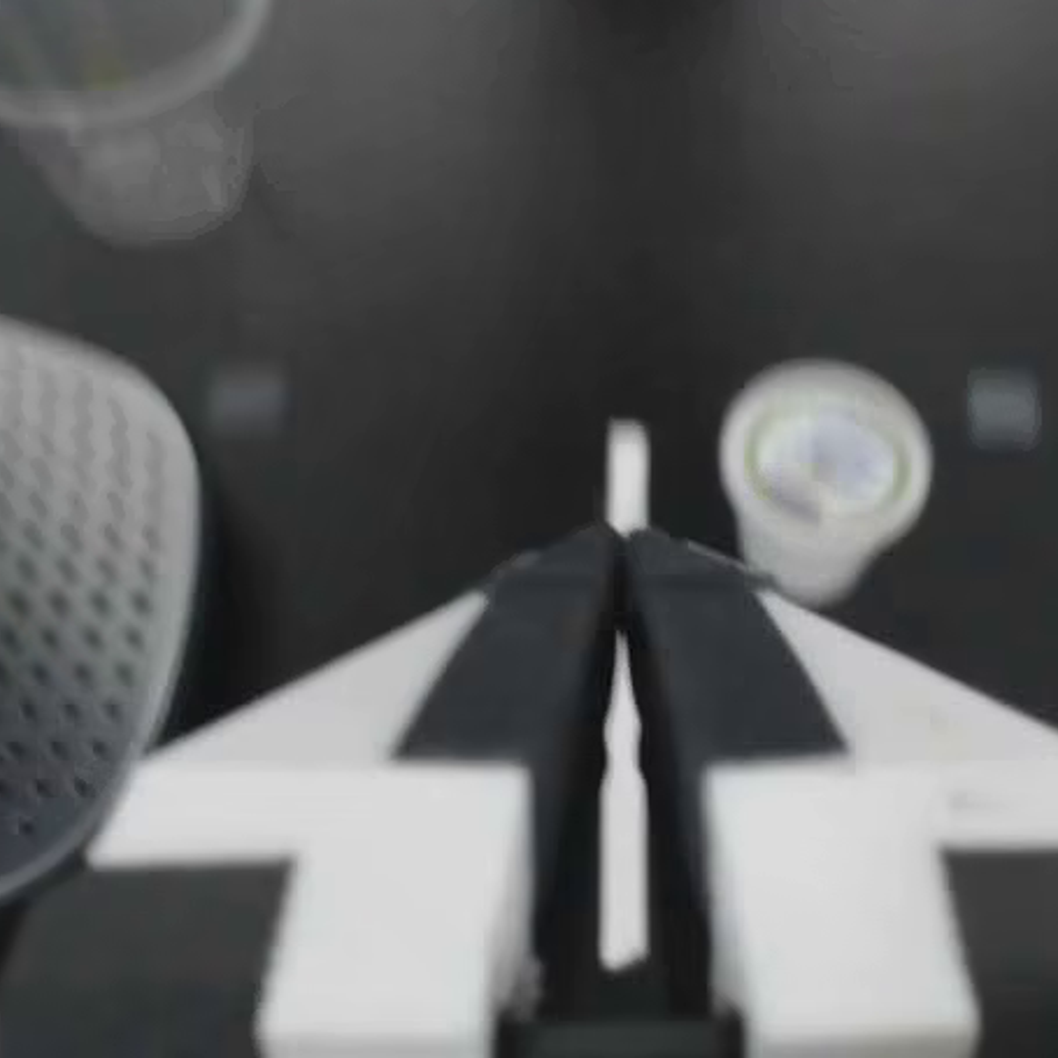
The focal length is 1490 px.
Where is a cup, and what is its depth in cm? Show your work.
Pixel: (824, 447)
Edges: (738, 396), (890, 543)
Size in the image = sqrt((890 - 738)^2 + (543 - 396)^2) = 211 px
Real size: about 5.3 cm
Distance = focal length * real size / size in the image = 1490 * 5.3 / 211 = 37.4 cm
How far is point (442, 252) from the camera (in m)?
0.435
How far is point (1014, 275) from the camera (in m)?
0.433
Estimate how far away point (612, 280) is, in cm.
43.0
